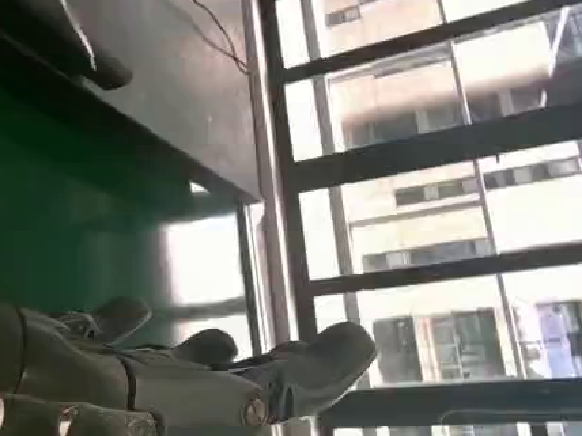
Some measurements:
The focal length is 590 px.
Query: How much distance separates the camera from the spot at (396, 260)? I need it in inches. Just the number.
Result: 119.5
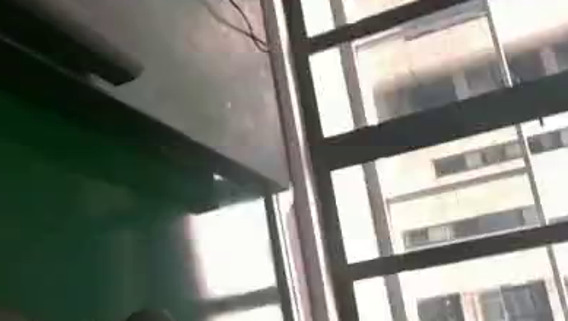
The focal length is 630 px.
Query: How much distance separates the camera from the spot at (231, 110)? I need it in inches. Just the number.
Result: 28.0
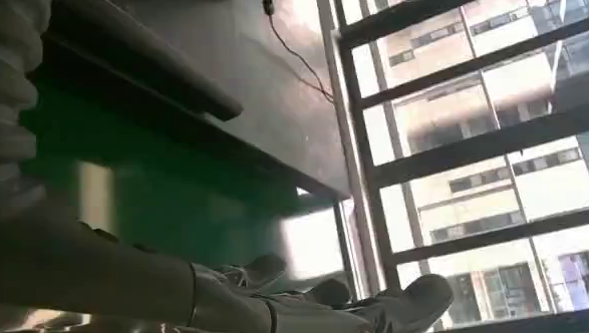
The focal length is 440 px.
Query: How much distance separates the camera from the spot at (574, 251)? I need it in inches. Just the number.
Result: 94.8
